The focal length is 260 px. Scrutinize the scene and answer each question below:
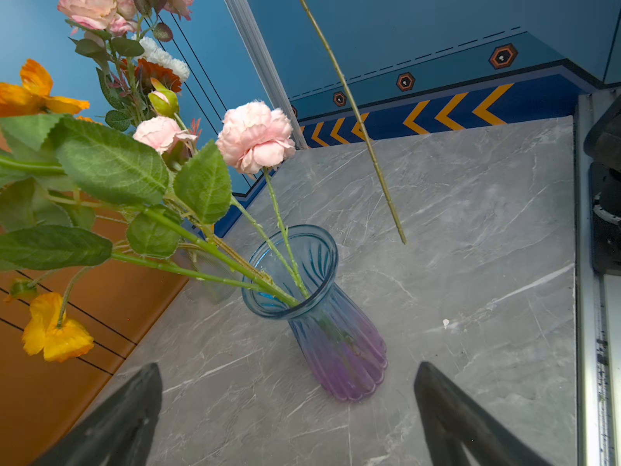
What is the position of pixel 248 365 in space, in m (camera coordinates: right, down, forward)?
(-0.110, 0.214, 0.449)

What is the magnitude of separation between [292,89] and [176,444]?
903 millimetres

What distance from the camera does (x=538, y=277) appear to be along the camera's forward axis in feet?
1.234

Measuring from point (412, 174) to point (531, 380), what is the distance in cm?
40.6

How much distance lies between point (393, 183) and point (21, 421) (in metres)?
0.888

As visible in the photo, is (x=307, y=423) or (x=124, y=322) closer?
(x=307, y=423)

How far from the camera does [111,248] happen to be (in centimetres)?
16.8

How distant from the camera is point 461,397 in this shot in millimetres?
79

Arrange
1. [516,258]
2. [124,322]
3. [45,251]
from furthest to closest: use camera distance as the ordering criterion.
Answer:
[124,322] → [516,258] → [45,251]

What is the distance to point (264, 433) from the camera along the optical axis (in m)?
0.370

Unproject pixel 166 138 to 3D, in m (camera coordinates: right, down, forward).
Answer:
(-0.139, -0.085, 0.238)

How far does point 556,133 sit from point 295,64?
25.70 inches

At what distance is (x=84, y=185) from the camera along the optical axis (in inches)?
4.91

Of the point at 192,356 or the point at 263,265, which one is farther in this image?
the point at 192,356

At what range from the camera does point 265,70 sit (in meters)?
0.832

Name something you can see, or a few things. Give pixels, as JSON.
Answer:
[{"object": "blue-to-purple ribbed glass vase", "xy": [332, 322]}]

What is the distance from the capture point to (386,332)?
1.315 feet

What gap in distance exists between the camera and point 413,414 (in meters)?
0.327
